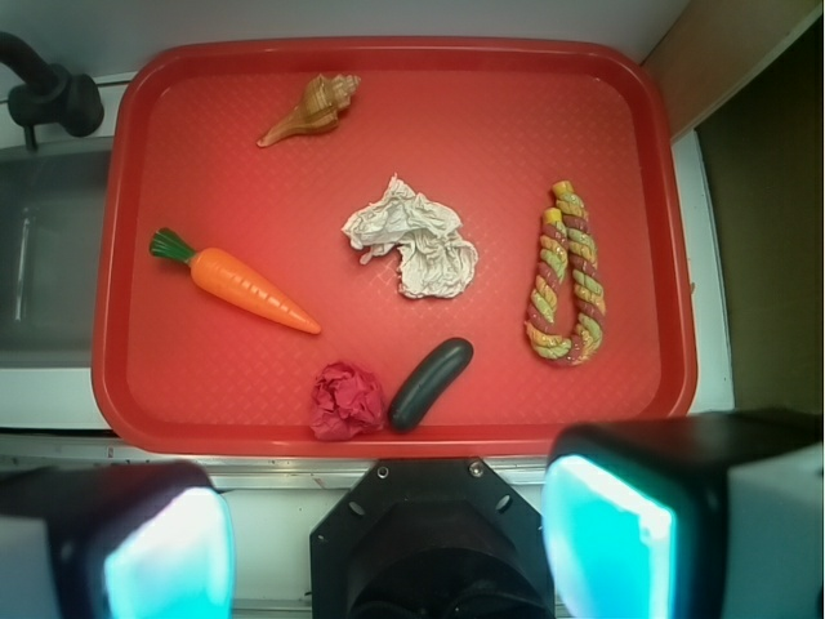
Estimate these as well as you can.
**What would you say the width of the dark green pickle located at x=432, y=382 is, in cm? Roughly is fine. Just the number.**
2

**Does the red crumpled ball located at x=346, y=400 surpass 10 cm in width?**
no

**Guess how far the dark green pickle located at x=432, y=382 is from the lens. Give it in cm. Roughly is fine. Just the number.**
27

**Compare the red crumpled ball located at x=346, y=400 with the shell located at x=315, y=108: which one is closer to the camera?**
red crumpled ball

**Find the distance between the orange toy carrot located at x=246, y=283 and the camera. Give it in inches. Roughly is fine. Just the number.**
11

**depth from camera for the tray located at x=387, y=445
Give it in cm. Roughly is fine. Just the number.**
26

